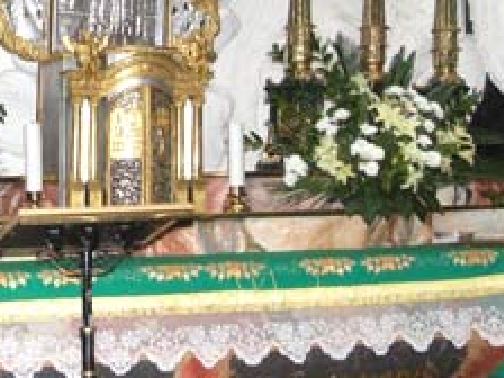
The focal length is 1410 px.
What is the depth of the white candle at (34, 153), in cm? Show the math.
Edges: (33, 121), (34, 194)
Physical size: about 22.6 cm
Apparent size = sqrt((34 - 33)^2 + (194 - 121)^2) = 73 px
Distance = focal length * physical size / apparent size = 1410 * 22.6 / 73 = 436.5 cm
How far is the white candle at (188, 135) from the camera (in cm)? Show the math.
Edges: (188, 98), (188, 182)
Physical size: about 31.8 cm
Apparent size = 182 - 98 = 84 px
Distance = focal length * physical size / apparent size = 1410 * 31.8 / 84 = 533.8 cm
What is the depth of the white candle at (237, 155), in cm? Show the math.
Edges: (236, 121), (236, 189)
Physical size: about 25.4 cm
Apparent size = 189 - 121 = 68 px
Distance = focal length * physical size / apparent size = 1410 * 25.4 / 68 = 526.7 cm
